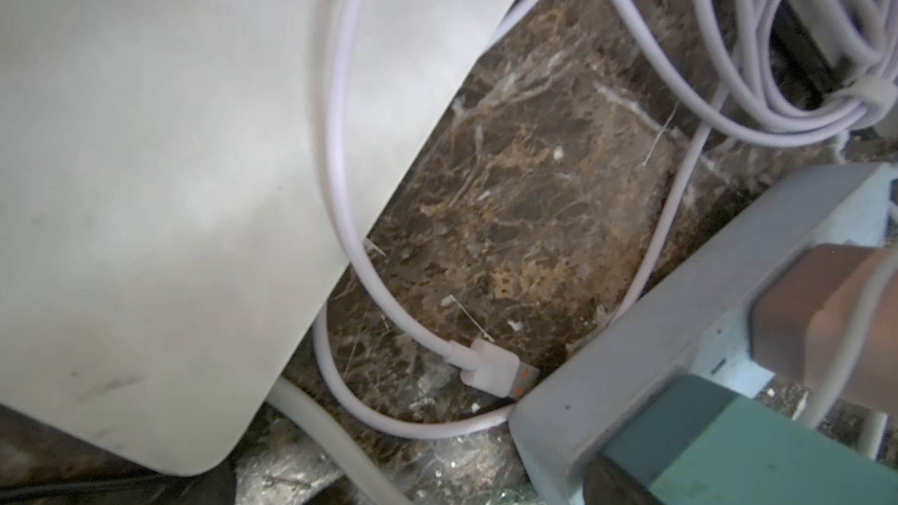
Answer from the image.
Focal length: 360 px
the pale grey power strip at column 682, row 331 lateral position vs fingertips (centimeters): right by 8
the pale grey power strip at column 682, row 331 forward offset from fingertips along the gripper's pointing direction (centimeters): 3
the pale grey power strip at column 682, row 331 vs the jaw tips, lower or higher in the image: higher
